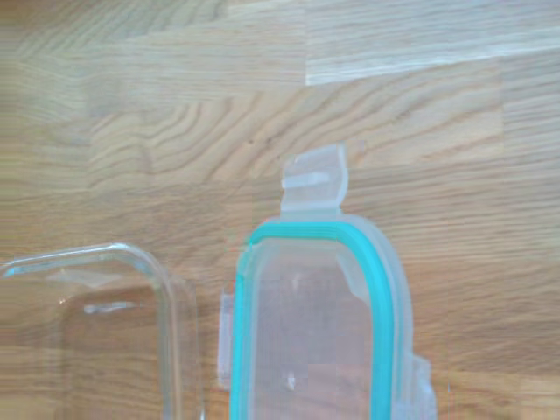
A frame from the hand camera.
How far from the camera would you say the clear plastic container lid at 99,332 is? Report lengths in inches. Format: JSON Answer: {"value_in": 12.6}
